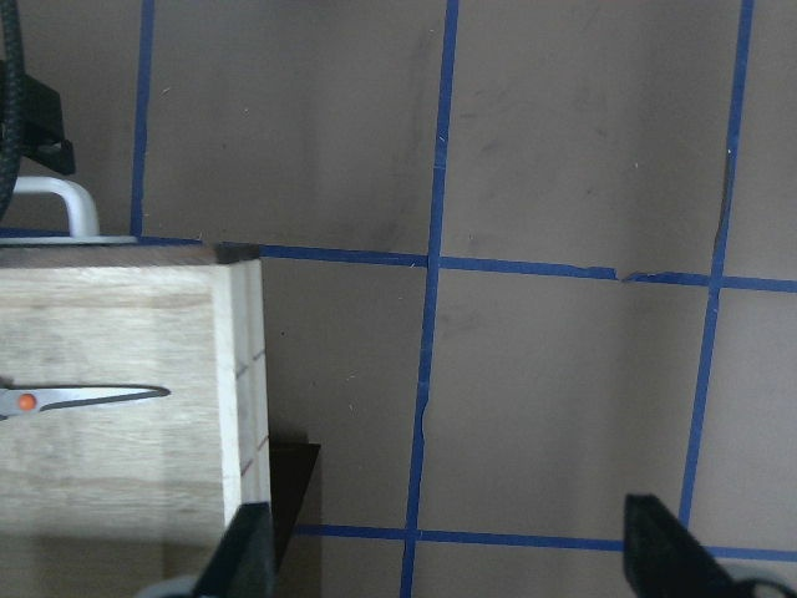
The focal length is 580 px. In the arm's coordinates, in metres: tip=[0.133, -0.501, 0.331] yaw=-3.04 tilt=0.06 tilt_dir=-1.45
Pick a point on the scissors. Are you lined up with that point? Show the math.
Scissors: pixel (18, 401)
Going straight down, the gripper lands at: (419, 352)
Offset right in the picture ≈ -0.236 m
Offset up in the picture ≈ -0.002 m
Picture right, in the arm's axes = (cos(yaw), sin(yaw)) = (cos(-3.04), sin(-3.04)) = (-0.995, -0.101)
Picture up, in the arm's axes = (-sin(yaw), cos(yaw)) = (0.101, -0.995)
Move = offset right × picture right + offset up × picture up = -0.236 × (-0.995, -0.101) + (-0.002) × (0.101, -0.995) = (0.235, 0.026) m
Target = tip + move = (0.133, -0.501) + (0.235, 0.026) = (0.368, -0.475) m
Distance to move = √(0.235² + 0.026²) = 0.236 m
Lined up (within 0.02 m)? 0.236 ≥ 0.02, so no
